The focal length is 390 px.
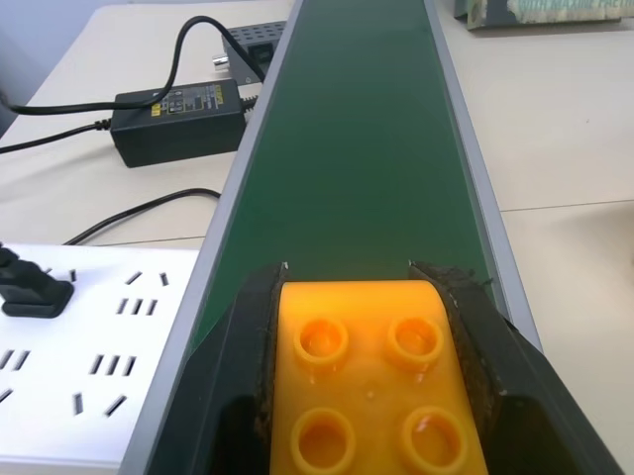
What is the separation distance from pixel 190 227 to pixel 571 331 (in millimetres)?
215

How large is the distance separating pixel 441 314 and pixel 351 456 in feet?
0.107

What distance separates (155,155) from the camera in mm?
284

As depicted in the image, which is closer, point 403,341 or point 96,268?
point 403,341

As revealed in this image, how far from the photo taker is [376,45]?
0.745ft

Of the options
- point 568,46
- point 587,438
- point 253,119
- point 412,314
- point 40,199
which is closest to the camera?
point 587,438

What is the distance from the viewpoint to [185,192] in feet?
0.865

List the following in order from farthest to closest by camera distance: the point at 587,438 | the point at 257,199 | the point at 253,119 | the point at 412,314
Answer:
the point at 253,119
the point at 257,199
the point at 412,314
the point at 587,438

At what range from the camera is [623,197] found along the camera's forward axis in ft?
0.788

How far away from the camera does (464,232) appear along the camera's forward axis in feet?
0.426

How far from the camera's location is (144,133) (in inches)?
10.60

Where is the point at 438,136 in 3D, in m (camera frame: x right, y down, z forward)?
(0.051, -0.044, 0.165)

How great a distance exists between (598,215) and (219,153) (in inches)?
10.07

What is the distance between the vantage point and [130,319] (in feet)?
0.549

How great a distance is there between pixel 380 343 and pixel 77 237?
230 mm

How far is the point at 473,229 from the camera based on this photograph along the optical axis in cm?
13.0

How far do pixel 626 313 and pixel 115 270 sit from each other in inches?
9.76

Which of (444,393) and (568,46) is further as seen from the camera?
(568,46)

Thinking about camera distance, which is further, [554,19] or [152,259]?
[554,19]

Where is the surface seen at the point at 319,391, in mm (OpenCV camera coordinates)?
(0, 27, 69)

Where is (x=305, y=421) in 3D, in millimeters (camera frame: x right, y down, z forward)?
(-2, 30, 64)

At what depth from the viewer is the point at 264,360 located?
2.57 inches

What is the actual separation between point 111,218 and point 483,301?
9.35 inches
